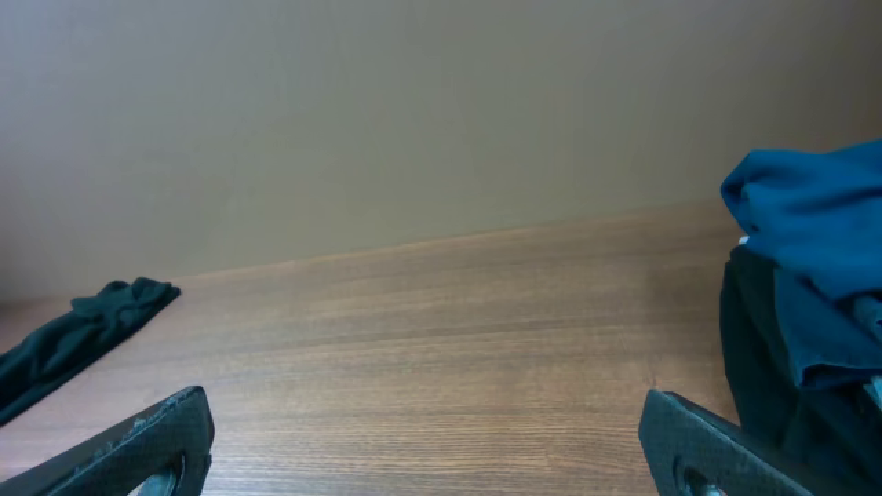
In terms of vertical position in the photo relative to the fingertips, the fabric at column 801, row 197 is further up.
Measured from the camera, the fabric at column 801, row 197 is 28.5 centimetres away.
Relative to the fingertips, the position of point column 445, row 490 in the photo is lower.
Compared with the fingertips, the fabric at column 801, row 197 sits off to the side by 23.4 centimetres right.
